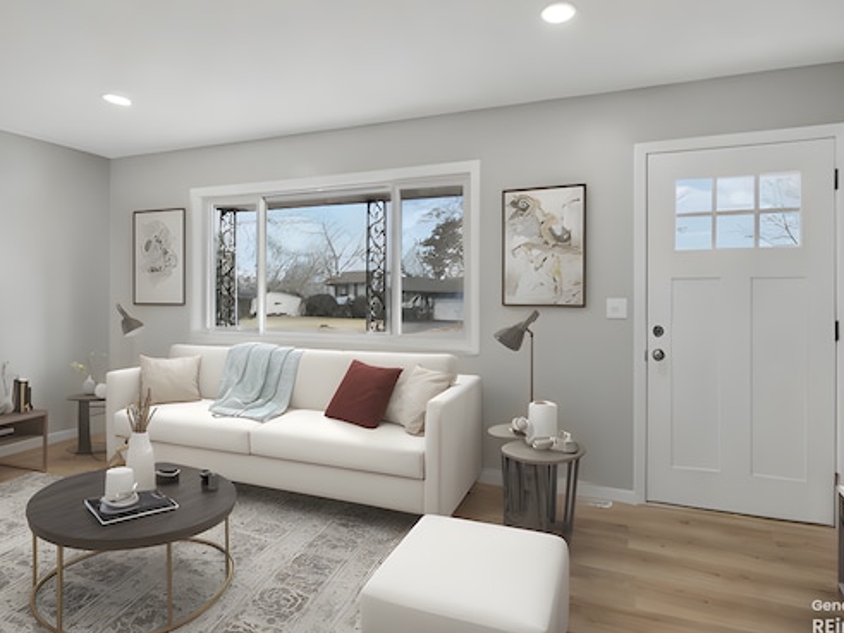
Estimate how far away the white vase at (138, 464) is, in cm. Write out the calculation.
Opposite edges: (138, 432), (141, 491)
True span ≈ 25.2 cm
Apparent span = √((141 - 138)² + (491 - 432)²) = 59 px
Focal length ≈ 510 px
Distance from the camera = focal length × true span / apparent span = 510 × 25.2 / 59 = 217.8 cm
